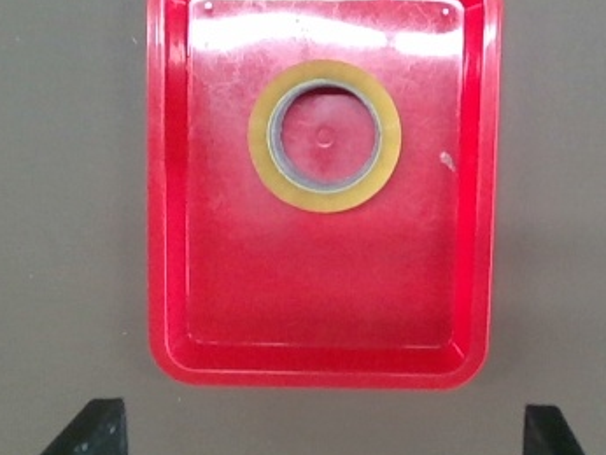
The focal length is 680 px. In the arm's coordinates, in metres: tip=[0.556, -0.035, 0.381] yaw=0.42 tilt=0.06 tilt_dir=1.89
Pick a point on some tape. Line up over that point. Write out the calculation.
Tape: at (314, 196)
Going straight down, the gripper lands at: (355, 219)
Offset right in the image ≈ -0.029 m
Offset up in the image ≈ 0.024 m
Image right, in the arm's axes = (cos(yaw), sin(yaw)) = (cos(0.42), sin(0.42)) = (0.913, 0.408)
Image up, in the arm's axes = (-sin(yaw), cos(yaw)) = (-0.408, 0.913)
Move = offset right * image right + offset up * image up = -0.029 * (0.913, 0.408) + 0.024 * (-0.408, 0.913) = (-0.036, 0.010) m
Goal = tip + move = (0.556, -0.035) + (-0.036, 0.010) = (0.520, -0.025) m
Length of the move = sqrt((-0.036)^2 + 0.010^2) = 0.037 m
Lined up before the move (within 0.02 m)? 0.037 >= 0.02, so no
